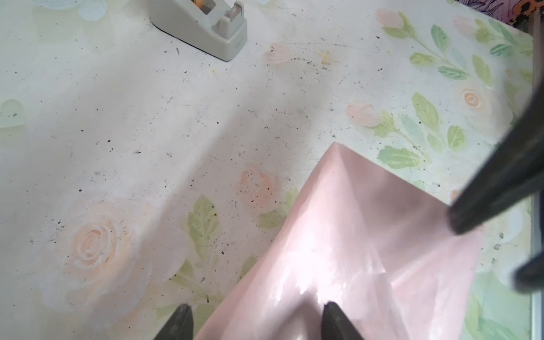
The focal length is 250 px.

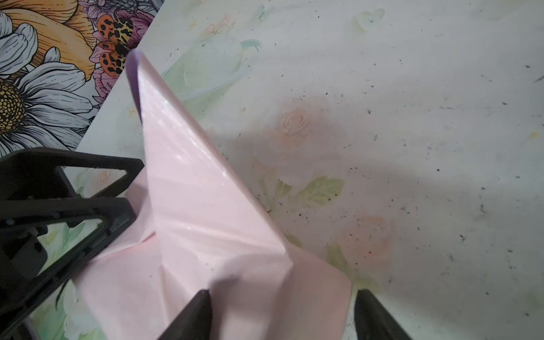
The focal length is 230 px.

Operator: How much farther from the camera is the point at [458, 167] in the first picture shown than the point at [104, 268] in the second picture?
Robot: 17.0 cm
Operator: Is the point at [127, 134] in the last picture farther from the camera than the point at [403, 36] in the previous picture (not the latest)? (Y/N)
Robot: Y
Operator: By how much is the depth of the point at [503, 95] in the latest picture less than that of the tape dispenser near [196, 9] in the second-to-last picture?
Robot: 9.6 cm
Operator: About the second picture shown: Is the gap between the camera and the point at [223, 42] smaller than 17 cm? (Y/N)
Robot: N
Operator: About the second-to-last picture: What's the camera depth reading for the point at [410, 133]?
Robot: 31.4 cm
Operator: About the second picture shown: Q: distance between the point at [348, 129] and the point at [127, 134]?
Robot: 42.8 cm
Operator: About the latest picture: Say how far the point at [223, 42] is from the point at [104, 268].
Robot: 40.0 cm
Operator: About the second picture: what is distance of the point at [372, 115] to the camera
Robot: 23.6 cm
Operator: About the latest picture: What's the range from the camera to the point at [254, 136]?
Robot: 30.4 cm
